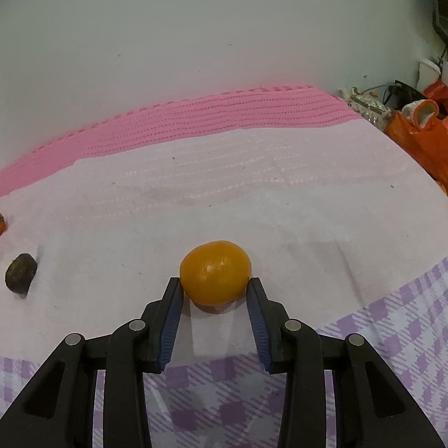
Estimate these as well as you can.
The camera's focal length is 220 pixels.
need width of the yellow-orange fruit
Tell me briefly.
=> I'd say 0.038 meters.
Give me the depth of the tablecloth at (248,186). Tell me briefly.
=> Looks like 0.188 meters.
